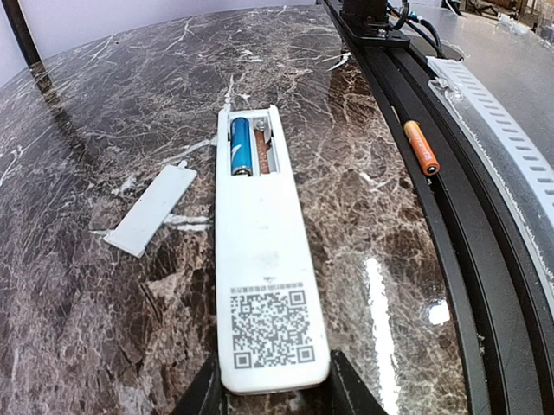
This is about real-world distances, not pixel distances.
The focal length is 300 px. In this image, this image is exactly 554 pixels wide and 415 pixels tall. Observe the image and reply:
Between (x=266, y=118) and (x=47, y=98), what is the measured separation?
1.105 feet

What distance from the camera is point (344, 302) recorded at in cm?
11.4

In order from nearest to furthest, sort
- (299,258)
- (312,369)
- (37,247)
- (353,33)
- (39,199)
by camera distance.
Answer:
(312,369) → (299,258) → (37,247) → (39,199) → (353,33)

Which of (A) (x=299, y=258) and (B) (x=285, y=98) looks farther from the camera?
(B) (x=285, y=98)

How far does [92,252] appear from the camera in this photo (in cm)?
13.9

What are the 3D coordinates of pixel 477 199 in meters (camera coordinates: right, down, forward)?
(0.118, -0.005, 0.140)

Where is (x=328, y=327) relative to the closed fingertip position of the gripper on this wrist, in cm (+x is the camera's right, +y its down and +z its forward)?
(2.0, -0.8, 1.6)

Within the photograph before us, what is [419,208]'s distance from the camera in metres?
0.14

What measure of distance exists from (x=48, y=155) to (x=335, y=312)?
25.7 centimetres

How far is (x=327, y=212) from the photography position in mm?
144

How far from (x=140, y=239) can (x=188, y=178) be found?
0.04 meters

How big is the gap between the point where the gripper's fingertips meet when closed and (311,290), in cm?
2.9

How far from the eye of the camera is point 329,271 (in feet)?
0.41

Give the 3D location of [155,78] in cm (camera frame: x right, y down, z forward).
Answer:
(-11.9, -13.6, 27.3)

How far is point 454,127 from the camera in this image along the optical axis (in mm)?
183

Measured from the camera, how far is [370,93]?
0.22 m

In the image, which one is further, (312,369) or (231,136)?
(231,136)

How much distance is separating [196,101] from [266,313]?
7.50 inches

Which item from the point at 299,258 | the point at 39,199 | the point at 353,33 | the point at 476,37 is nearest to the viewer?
the point at 299,258

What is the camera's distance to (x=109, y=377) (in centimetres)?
9.7

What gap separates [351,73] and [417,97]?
0.210 ft

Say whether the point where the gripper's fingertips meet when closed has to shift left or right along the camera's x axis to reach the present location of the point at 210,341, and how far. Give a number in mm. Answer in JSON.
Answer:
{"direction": "left", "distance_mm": 26}

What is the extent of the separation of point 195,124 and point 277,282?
146 millimetres

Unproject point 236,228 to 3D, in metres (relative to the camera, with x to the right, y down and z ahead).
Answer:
(-0.013, 0.008, 0.116)

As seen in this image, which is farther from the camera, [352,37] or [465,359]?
[352,37]

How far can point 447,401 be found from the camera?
8.1 centimetres

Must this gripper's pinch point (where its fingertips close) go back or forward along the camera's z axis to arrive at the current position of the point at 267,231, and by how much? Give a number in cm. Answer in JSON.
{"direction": "forward", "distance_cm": 2.3}
